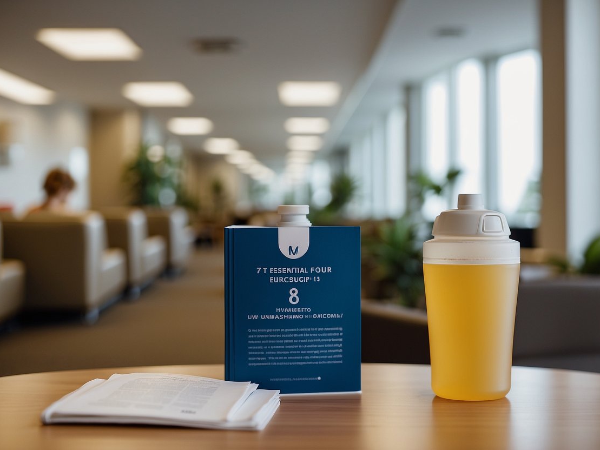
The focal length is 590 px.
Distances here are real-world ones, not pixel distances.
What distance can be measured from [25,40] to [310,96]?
4923 mm

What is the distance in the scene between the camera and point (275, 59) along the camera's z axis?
25.3 feet

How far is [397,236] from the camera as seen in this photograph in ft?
12.6

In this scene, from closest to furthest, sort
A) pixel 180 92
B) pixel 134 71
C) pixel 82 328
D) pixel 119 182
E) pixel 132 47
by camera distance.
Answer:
pixel 82 328 < pixel 132 47 < pixel 134 71 < pixel 180 92 < pixel 119 182

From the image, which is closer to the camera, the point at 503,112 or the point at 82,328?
the point at 82,328

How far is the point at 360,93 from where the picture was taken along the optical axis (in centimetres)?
1059

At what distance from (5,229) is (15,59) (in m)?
4.04

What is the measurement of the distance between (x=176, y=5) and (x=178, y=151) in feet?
43.5

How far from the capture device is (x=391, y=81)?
10.6 metres

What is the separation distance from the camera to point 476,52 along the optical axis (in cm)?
842

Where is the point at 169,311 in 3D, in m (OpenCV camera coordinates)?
(-1.20, 0.80, 5.40)

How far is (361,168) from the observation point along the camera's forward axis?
19.0 meters

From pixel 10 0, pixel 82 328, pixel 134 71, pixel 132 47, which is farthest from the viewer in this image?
pixel 134 71

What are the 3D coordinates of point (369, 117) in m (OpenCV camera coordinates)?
(1.73, -2.66, 14.59)

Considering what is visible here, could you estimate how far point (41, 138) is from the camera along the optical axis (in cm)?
1010

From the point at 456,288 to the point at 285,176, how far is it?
108ft

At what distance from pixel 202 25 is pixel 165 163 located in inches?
244

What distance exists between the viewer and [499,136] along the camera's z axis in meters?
8.35

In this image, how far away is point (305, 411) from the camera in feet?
2.22

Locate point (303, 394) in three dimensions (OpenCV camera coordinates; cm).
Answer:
(0, 22, 75)

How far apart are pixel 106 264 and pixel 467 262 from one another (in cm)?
497

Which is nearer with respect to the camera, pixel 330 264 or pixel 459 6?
pixel 330 264
